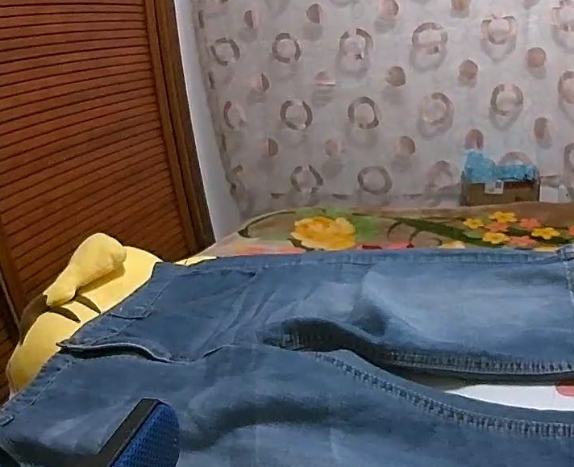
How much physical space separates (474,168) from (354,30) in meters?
0.794

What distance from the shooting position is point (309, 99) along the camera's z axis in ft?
7.361

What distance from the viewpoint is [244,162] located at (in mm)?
2452

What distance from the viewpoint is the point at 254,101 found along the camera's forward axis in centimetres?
234.0

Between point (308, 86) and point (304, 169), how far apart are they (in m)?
0.384

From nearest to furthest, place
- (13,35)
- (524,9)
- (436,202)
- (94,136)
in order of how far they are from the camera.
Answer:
(13,35), (94,136), (524,9), (436,202)

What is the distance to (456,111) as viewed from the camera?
2020 millimetres

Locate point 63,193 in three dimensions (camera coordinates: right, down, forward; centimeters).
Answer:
(-54.4, -10.0, 114.5)

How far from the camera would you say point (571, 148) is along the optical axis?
183.4 cm

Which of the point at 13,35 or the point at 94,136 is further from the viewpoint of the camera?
the point at 94,136

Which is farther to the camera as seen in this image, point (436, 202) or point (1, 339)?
point (436, 202)

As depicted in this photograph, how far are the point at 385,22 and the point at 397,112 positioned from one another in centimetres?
40.4

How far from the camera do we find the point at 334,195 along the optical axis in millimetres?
2317

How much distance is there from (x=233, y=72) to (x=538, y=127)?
140.0 centimetres

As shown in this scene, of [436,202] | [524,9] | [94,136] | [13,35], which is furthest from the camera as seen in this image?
[436,202]

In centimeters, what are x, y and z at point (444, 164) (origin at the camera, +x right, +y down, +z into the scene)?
(66.8, -30.4, 209.3)

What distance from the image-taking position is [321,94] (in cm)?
221.5

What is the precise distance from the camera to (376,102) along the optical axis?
7.005 feet

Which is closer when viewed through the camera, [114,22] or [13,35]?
[13,35]

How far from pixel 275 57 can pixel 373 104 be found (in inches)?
19.99

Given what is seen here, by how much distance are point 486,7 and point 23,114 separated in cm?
176.0

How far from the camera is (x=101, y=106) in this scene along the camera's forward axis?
1.270 meters

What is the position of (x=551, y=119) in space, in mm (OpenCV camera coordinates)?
(1069, -489, 1853)
